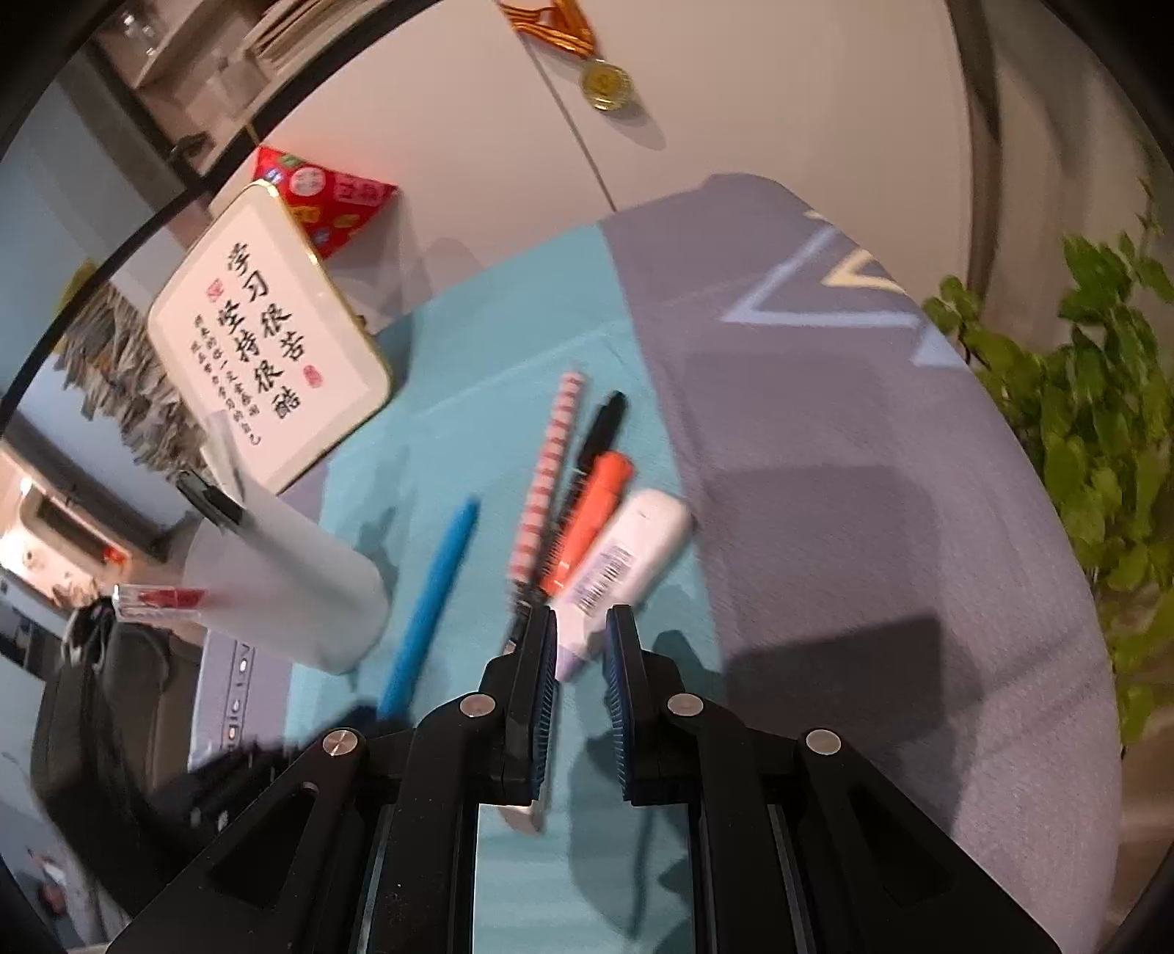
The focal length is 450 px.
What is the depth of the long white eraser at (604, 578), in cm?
16.3
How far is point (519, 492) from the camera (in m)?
0.220
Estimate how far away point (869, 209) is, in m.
0.422
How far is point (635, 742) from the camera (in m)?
0.068
